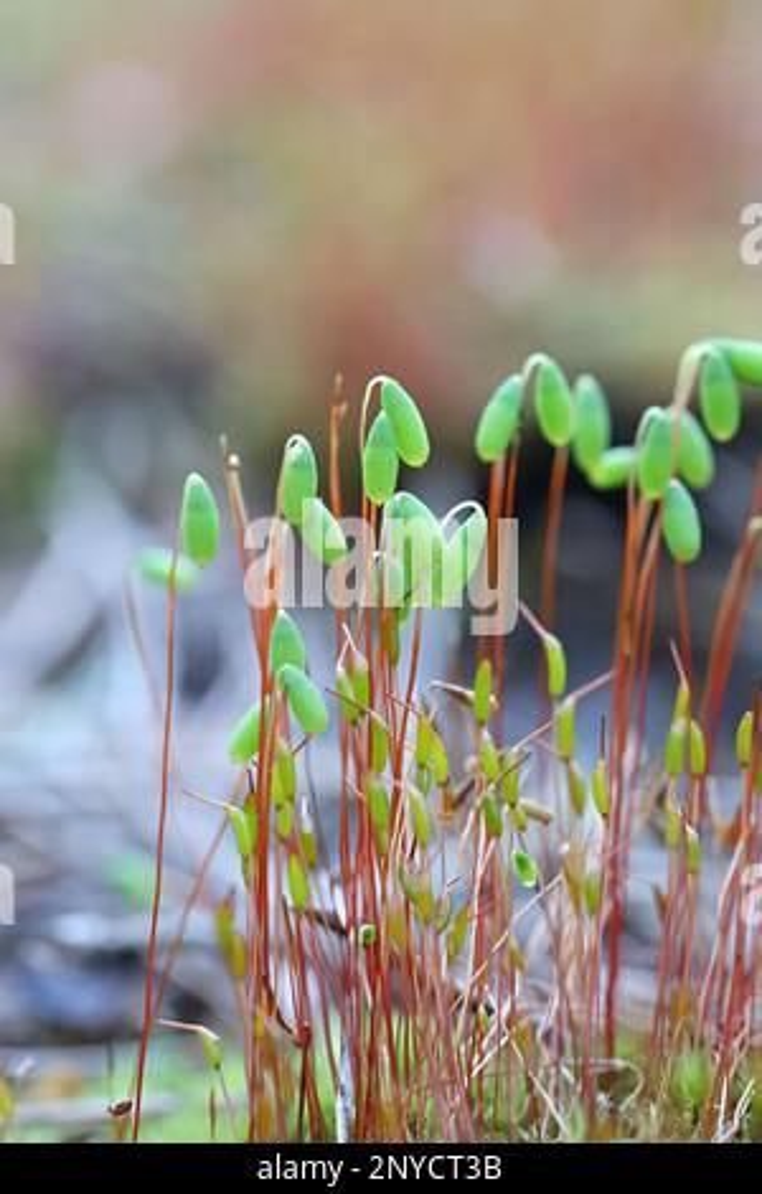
object length the reddish-brown stalk located at (158,852): 18mm
the green spore capsule located at (415,544) depth: 75mm
